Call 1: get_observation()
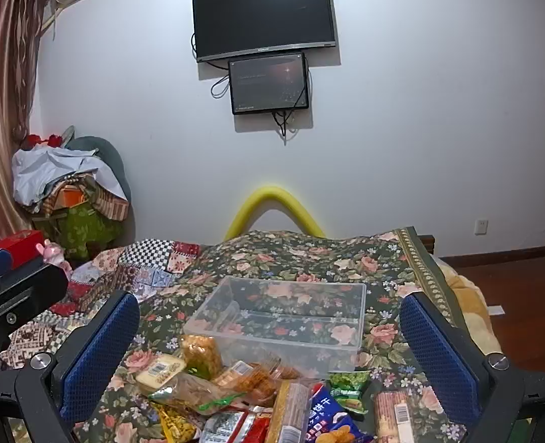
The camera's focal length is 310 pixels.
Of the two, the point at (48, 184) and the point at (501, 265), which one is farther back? the point at (501, 265)
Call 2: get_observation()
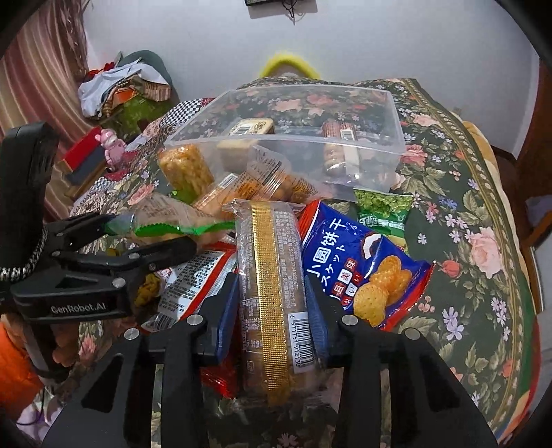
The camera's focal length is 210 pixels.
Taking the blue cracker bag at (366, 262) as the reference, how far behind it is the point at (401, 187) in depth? 0.08 meters
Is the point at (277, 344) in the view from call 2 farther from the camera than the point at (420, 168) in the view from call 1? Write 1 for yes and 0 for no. 0
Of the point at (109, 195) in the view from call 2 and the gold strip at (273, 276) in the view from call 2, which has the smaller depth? the gold strip at (273, 276) in the view from call 2
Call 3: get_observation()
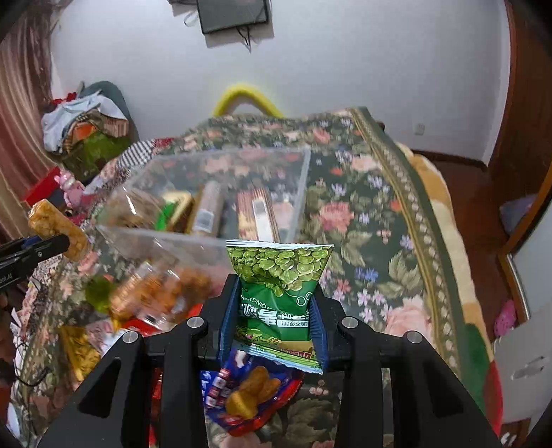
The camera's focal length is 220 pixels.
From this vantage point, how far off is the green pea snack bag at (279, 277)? 0.10 meters
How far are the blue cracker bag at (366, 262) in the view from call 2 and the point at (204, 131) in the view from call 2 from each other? 0.26 meters
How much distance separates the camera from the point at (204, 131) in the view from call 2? 0.27 meters
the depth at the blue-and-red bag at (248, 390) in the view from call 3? 0.11 meters
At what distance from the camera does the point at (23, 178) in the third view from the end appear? 1.37 meters
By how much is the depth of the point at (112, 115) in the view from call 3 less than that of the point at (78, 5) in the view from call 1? 0.41 meters
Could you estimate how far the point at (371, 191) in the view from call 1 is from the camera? 1.61 meters
